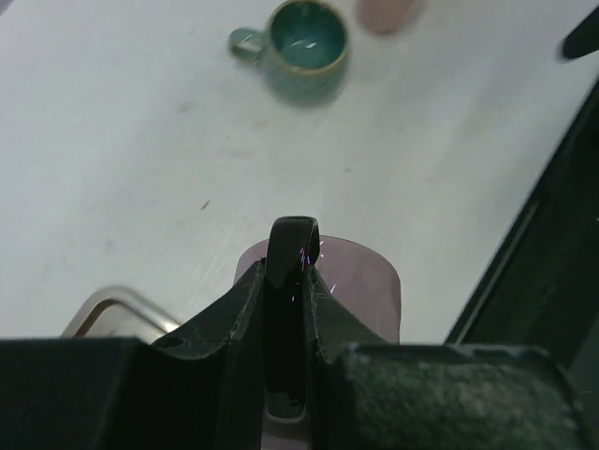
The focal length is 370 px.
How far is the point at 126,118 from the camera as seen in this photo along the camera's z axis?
45.9cm

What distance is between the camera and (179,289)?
0.44m

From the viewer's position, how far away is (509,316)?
1.537ft

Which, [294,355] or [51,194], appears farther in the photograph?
[51,194]

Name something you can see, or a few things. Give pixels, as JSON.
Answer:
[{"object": "black handle", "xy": [291, 237]}]

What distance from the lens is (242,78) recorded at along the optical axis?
18.72 inches

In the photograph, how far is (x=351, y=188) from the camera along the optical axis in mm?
472

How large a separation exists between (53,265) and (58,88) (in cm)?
22.1

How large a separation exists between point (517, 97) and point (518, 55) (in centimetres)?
6.1

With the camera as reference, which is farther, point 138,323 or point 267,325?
point 138,323

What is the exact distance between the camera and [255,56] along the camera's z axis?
1.420 ft

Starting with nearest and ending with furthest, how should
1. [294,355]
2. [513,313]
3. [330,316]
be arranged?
1. [330,316]
2. [294,355]
3. [513,313]

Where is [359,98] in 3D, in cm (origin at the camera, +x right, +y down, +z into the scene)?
(8.2, -17.2, 48.5)

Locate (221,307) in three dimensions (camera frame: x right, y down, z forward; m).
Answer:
(-0.020, 0.020, 0.097)

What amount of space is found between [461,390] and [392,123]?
492mm

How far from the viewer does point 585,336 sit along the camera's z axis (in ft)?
1.55

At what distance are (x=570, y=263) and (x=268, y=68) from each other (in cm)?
46.3

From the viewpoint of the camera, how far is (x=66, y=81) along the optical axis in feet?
1.50
